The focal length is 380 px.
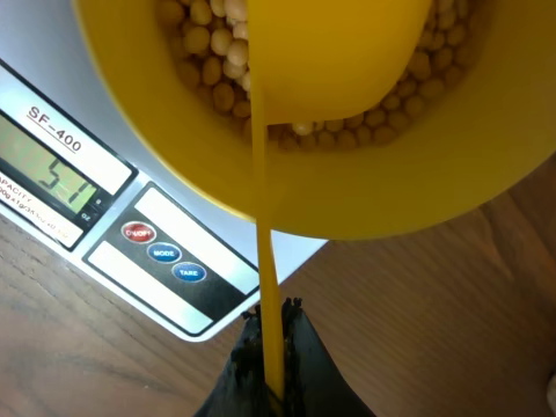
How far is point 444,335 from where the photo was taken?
0.711ft

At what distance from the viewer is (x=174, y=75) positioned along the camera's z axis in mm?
99

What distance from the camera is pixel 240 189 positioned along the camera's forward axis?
96mm

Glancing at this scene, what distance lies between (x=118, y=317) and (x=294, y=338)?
0.16m

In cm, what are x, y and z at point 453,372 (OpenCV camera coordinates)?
(10.5, 9.8, 22.8)

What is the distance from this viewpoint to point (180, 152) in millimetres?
90

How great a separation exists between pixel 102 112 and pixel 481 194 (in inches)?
5.07

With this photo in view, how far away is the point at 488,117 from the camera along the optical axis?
0.10 metres

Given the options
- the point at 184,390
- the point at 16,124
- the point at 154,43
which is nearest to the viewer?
the point at 154,43

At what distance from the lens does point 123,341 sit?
0.21m

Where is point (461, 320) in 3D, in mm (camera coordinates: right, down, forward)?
(103, 63, 213)

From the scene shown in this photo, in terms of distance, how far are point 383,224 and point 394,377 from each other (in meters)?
0.17

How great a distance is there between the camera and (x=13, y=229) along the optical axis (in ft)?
0.59

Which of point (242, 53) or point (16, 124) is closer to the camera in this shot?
point (242, 53)

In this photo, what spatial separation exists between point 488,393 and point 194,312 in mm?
191

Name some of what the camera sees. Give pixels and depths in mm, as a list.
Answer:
- scoop (338, 70): 111 mm

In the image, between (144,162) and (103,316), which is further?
(103,316)

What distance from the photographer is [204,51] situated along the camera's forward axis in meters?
0.11
